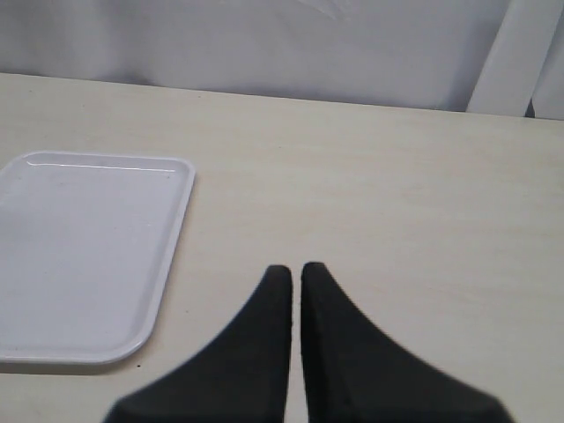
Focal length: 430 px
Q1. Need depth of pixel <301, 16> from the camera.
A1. About 636 mm.

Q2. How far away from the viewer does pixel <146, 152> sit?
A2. About 527 mm.

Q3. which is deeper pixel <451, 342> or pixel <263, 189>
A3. Pixel <263, 189>.

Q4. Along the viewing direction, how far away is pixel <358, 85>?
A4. About 692 mm.

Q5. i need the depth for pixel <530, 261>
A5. About 421 mm.

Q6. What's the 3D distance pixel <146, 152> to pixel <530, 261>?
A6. About 431 mm.

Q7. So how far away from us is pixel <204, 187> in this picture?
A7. About 478 mm.

